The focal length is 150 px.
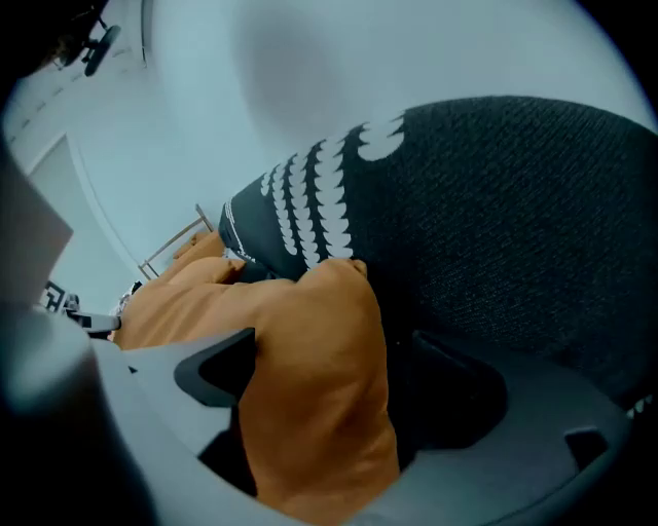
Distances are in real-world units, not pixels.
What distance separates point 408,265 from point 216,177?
81.8cm

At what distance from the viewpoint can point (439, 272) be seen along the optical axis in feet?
0.383

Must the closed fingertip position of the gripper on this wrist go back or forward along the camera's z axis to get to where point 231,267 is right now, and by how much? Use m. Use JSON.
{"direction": "forward", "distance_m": 0.349}

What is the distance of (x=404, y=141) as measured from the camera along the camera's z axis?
96 millimetres

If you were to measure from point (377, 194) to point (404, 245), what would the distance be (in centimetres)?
5.1

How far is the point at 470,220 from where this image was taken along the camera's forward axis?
84mm

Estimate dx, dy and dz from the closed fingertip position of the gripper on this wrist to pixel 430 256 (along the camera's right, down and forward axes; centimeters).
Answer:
(9.1, -5.6, 1.1)

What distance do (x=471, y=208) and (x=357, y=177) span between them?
0.326ft

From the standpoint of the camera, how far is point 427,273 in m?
0.125

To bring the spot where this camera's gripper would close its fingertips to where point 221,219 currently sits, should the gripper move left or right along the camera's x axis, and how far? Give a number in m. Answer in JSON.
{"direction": "left", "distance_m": 0.655}

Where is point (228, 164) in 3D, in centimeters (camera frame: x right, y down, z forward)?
(-36.4, -34.1, 44.9)

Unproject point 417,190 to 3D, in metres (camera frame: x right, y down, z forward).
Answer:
(0.067, -0.053, 0.105)

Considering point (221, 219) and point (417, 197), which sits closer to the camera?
point (417, 197)

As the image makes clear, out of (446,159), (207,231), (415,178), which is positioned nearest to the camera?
(446,159)

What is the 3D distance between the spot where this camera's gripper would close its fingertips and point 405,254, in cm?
9.9

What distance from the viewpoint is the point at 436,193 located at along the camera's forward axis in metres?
0.096

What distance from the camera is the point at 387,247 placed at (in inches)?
5.71

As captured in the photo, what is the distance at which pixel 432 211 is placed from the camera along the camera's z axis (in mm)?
103

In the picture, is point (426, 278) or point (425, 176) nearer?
point (425, 176)

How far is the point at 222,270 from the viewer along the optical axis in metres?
0.439

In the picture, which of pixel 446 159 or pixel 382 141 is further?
pixel 382 141

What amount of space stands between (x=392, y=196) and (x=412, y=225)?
3.0 centimetres

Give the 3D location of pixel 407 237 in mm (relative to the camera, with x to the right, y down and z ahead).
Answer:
(67, -19, 126)

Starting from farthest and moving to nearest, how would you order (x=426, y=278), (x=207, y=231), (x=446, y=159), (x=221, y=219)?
(x=207, y=231) → (x=221, y=219) → (x=426, y=278) → (x=446, y=159)

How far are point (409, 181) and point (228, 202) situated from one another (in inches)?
28.70

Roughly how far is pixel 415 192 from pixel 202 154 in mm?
931

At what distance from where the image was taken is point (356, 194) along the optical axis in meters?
0.146
